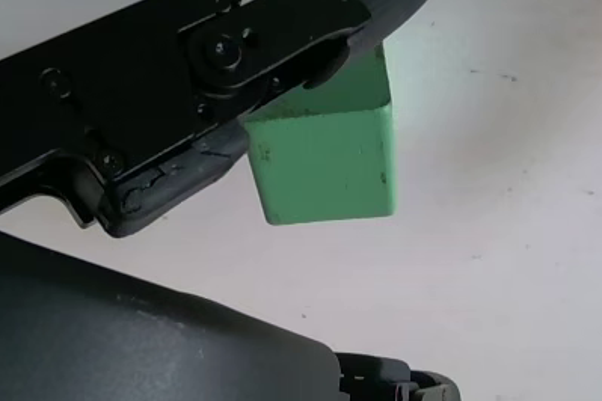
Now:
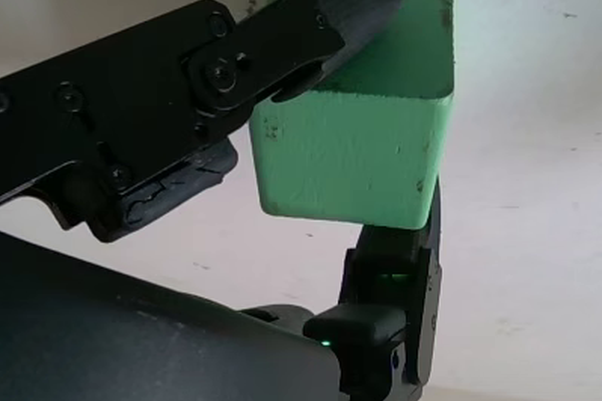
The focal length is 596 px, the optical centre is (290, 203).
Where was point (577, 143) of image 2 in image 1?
[508, 185]
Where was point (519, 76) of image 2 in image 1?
[448, 127]
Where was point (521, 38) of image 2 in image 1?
[442, 94]
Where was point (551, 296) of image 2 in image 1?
[530, 359]
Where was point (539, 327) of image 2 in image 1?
out of view
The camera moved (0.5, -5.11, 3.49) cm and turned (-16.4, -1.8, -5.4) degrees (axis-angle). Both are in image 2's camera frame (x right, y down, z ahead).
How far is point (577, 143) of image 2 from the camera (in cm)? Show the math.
Match in image 1: (508, 185)
Lens distortion: small
Without the rotation = (508, 185) rotated by (16.4, 1.8, 5.4) degrees = (550, 30)
Parallax in y = 30 - 143 = -113 px
Pixels from centre = 30 - 203 = -173 px
Depth = (focal length × move down - pixels from centre × move ahead) / parallax = (596 × (-5.11) - (-173) × 3.49) / (-113) = (-3045.56 - (-603.77)) / (-113) = -2441.79 / (-113) = 21.6 cm
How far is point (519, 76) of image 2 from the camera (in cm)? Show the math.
Match in image 1: (448, 127)
Lens distortion: small
Without the rotation = (448, 127) rotated by (16.4, 1.8, 5.4) degrees = (497, -41)
Parallax in y = -41 - 76 = -117 px
Pixels from centre = -41 - 203 = -244 px
Depth = (focal length × move down - pixels from centre × move ahead) / parallax = (596 × (-5.11) - (-244) × 3.49) / (-117) = (-3045.56 - (-851.56)) / (-117) = -2194 / (-117) = 18.8 cm
